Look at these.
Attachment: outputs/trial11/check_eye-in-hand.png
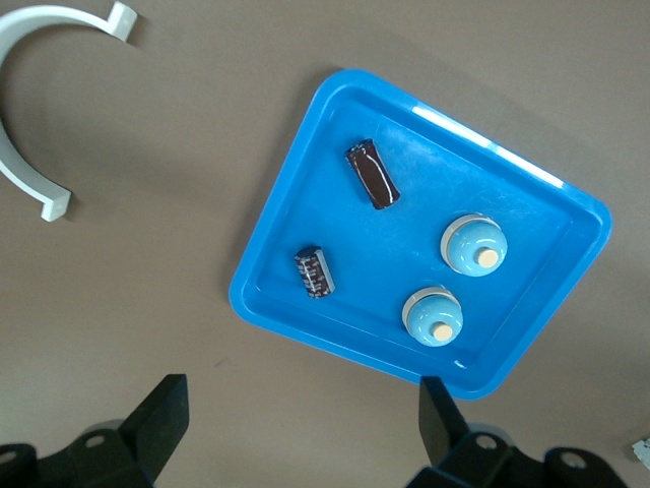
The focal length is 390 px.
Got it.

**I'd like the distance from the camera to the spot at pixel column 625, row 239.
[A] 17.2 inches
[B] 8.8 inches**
A

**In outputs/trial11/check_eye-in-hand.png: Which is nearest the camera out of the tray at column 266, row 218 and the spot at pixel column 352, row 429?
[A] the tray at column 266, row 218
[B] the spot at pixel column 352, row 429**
A

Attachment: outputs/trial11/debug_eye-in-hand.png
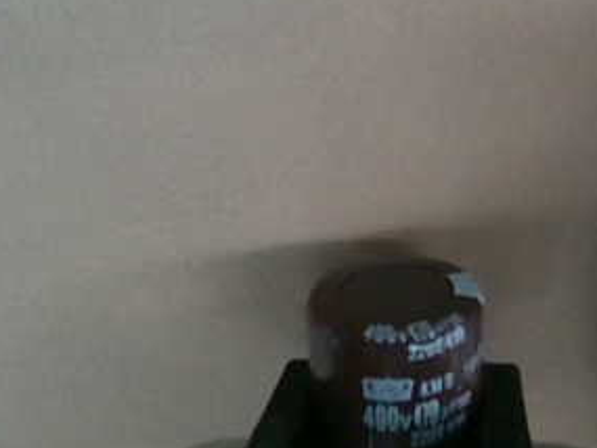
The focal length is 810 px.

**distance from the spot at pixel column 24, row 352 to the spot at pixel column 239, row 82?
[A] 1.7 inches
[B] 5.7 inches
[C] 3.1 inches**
C

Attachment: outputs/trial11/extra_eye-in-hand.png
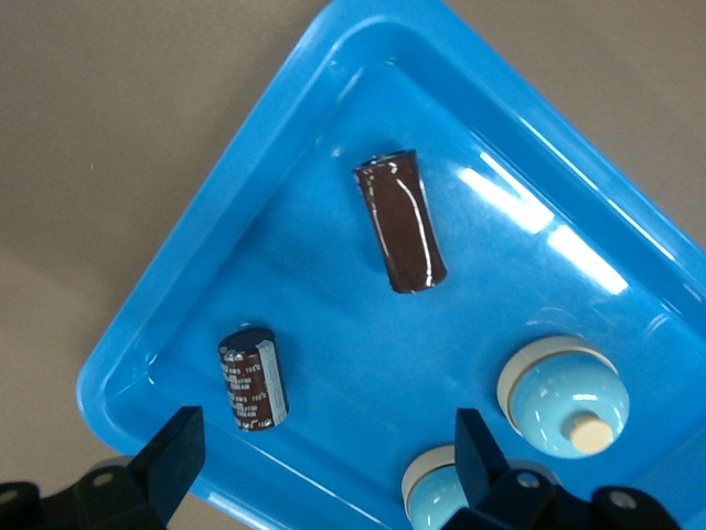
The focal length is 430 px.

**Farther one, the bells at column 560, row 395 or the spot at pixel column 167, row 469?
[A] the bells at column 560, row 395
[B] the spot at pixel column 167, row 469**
A

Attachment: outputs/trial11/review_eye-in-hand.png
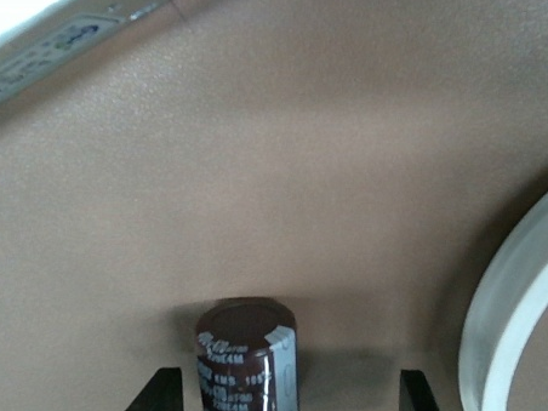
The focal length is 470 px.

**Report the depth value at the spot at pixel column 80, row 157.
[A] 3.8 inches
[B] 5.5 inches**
B

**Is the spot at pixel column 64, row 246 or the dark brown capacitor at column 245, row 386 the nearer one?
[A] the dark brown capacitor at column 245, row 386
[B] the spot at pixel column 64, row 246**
A

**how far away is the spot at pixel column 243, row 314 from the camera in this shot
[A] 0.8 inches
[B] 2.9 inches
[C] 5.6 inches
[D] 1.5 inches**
C

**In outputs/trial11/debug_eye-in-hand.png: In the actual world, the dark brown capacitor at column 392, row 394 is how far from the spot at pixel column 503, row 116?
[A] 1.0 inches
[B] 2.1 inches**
B

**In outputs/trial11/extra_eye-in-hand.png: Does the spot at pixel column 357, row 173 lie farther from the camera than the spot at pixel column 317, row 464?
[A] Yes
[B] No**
B

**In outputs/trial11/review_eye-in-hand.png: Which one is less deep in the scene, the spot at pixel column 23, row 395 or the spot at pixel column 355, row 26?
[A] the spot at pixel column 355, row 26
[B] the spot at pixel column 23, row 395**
A

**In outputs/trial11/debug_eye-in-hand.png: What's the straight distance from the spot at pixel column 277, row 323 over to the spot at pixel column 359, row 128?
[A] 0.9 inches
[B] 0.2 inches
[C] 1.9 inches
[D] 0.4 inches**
C

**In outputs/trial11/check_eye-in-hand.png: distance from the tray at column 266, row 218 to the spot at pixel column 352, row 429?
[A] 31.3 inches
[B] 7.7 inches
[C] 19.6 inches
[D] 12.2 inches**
D

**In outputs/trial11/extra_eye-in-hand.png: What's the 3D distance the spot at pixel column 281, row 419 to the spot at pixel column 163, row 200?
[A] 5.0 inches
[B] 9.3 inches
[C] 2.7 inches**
A

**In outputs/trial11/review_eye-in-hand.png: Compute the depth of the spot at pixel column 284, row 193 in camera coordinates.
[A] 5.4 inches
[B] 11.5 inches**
A

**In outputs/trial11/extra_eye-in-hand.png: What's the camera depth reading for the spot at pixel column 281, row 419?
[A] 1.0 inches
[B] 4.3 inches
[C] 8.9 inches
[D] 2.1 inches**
C

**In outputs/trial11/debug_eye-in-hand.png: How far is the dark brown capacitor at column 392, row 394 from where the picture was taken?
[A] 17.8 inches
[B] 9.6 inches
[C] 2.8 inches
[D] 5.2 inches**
D

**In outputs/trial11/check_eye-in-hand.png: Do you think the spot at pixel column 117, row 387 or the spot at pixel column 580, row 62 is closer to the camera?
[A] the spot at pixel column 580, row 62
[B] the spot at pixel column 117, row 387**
A

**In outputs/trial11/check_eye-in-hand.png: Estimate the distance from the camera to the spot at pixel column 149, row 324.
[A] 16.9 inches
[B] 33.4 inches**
A

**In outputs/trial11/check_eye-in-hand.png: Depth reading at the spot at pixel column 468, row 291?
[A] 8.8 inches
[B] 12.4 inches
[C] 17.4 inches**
C

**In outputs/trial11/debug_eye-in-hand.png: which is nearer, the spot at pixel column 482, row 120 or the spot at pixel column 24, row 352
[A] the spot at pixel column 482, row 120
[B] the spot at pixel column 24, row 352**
A

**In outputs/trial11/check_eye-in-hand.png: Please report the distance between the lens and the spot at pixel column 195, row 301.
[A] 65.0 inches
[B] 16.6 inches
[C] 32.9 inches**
B

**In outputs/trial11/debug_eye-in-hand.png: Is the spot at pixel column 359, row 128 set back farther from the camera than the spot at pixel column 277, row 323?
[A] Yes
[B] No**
B

